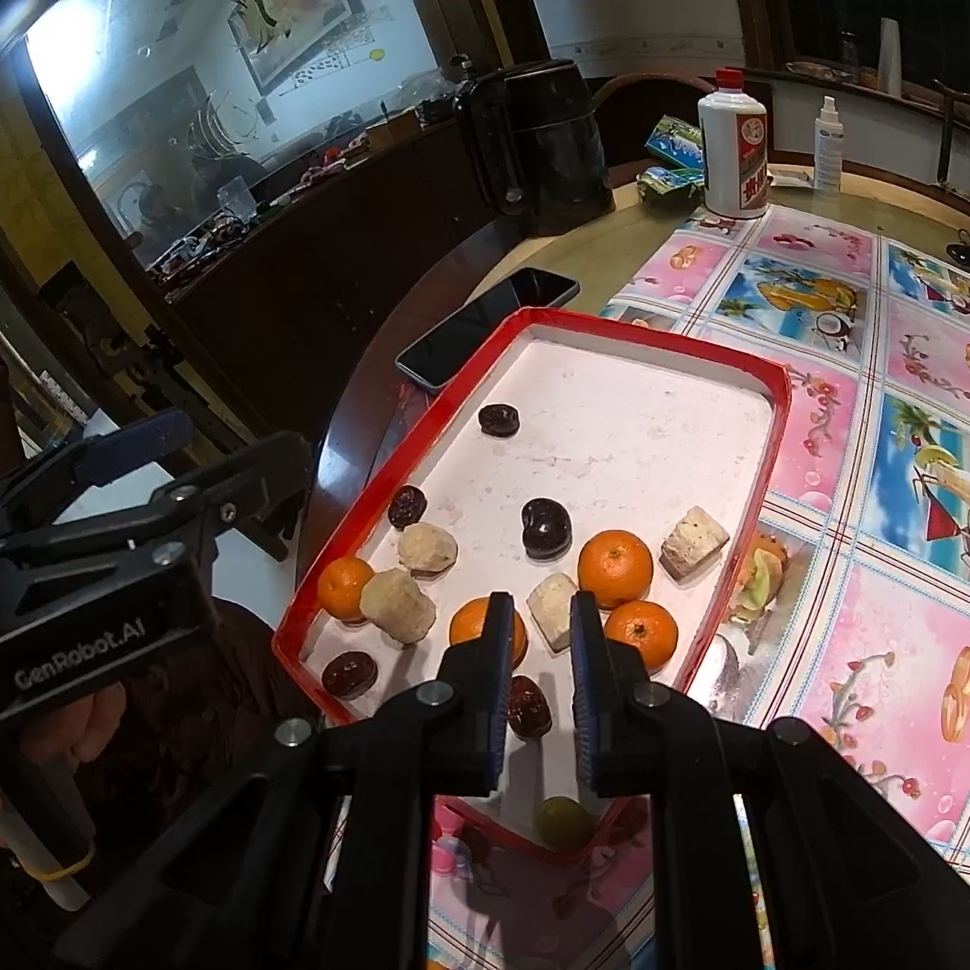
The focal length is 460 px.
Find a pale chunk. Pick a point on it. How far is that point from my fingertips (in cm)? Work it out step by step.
Where the fingertips would meet: at (542, 618), depth ~ 12.9 cm
Pale chunk: at (553, 610), depth ~ 20.3 cm
Forward = object depth - fingertip depth = 20.3 - 12.9 = 7.4 cm
Right of the fingertips ~ 0.6 cm
Down from the fingertips ~ 1.7 cm
Straight-line distance = sqrt(forward**2 + right**2 + down**2) = sqrt(7.4**2 + 0.6**2 + 1.7**2) = 7.6 cm
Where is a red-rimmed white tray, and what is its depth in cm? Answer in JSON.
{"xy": [641, 336], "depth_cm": 29.6}
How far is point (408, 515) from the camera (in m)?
0.27
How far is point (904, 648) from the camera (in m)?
0.17
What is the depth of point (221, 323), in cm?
86.9
